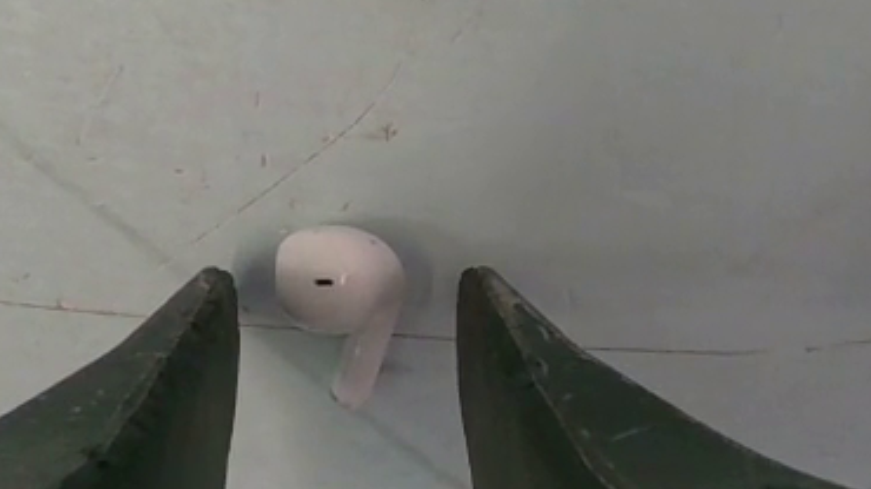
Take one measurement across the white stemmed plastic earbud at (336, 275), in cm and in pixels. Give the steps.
Actual size ≈ 2.3 cm
Endpoints: (310, 228), (382, 357)
Size in pixels = √((382 - 310)² + (357 - 228)²) = 148 px
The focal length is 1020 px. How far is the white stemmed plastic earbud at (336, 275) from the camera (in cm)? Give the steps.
Distance = focal length · actual size / size in pixels = 1020 · 2.3 / 148 = 15.9 cm
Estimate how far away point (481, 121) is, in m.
0.14
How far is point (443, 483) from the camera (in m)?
0.17
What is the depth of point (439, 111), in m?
0.14
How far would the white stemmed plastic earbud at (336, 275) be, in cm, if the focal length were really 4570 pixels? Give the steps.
Distance = focal length · actual size / size in pixels = 4570 · 2.3 / 148 = 71.0 cm
